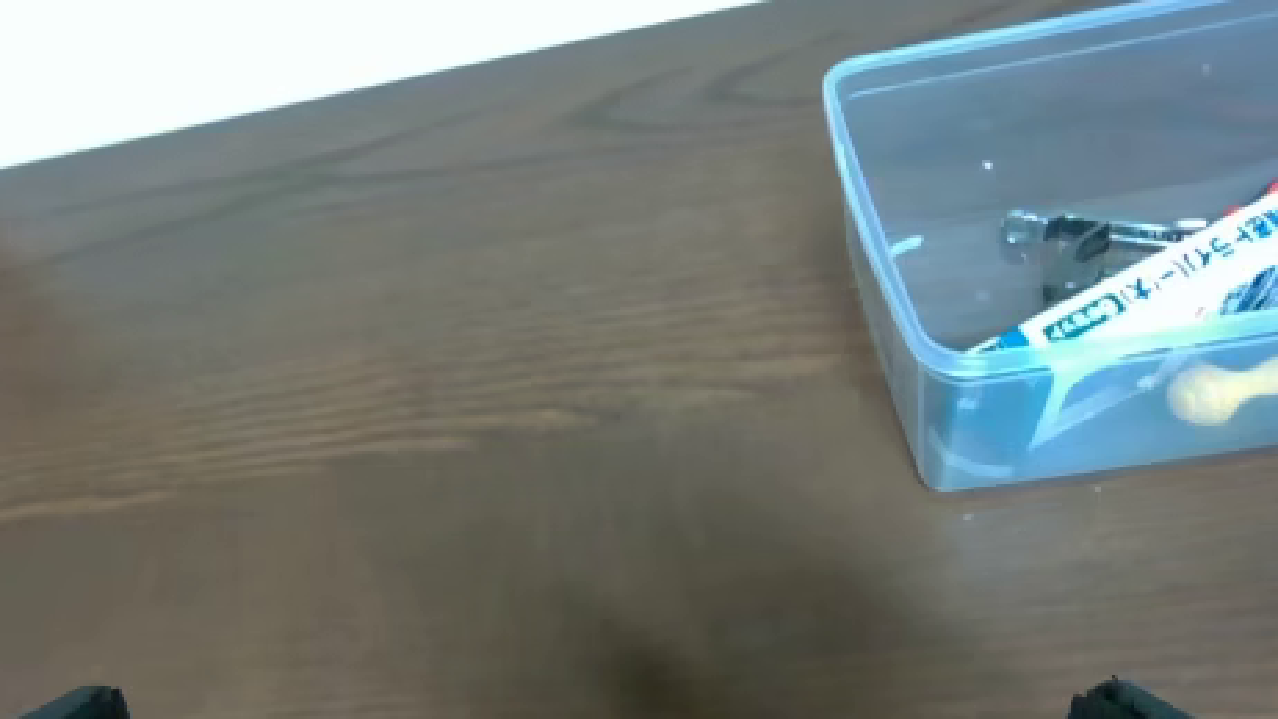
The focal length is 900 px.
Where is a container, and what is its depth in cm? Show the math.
Position in the image: (1121, 114)
Edges: (1161, 2), (1239, 449)
Apparent size = sqrt((1239 - 1161)^2 + (449 - 2)^2) = 454 px
Real size ≈ 19.6 cm
Depth = focal length * real size / apparent size = 900 * 19.6 / 454 = 38.9 cm
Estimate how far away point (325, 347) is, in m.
0.500
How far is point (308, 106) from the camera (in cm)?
66.7
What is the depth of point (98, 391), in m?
0.512
